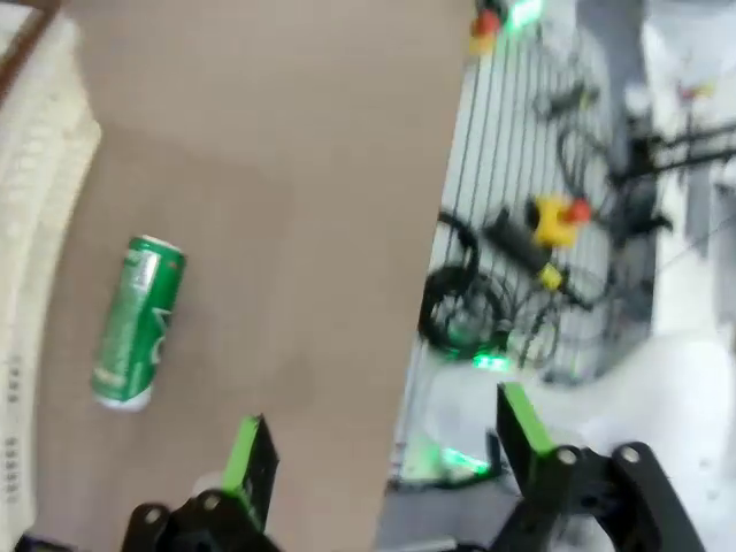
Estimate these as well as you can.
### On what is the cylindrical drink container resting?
A brown, flat surface

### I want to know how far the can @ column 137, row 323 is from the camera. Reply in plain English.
I'd say 27.7 centimeters.

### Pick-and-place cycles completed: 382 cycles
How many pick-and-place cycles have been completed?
382 cycles

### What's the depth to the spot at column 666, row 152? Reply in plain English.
Depth: 72.9 centimeters.

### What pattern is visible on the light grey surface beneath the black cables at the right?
Parallel dark lines

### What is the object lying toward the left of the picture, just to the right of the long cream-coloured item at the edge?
A green can

